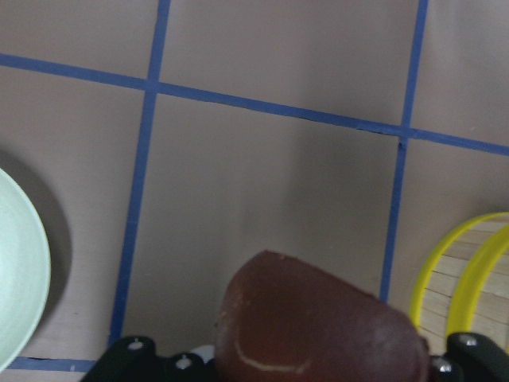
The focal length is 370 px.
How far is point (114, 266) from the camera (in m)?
0.312
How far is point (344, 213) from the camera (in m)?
0.354
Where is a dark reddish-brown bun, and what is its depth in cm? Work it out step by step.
Location: (294, 324)
Endpoints: (219, 316), (406, 316)
Size in the image = 406 - 219 = 187 px
Physical size ≈ 6.5 cm
Distance = focal length × physical size / size in the image = 370 × 6.5 / 187 = 12.9 cm
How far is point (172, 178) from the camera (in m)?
0.322
